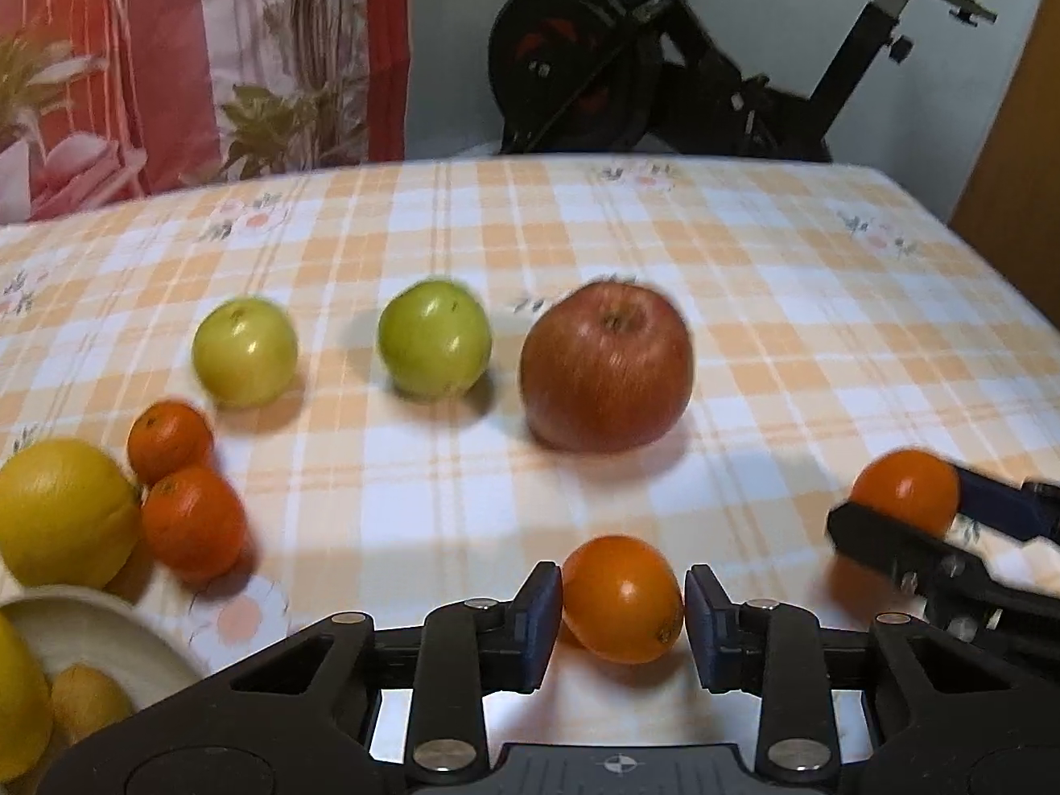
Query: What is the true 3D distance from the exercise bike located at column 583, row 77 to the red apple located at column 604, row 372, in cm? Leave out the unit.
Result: 119.9
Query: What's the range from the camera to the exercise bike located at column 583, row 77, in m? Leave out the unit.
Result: 1.131
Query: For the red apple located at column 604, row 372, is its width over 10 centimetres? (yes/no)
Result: No
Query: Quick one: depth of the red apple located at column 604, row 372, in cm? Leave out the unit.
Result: 19.7
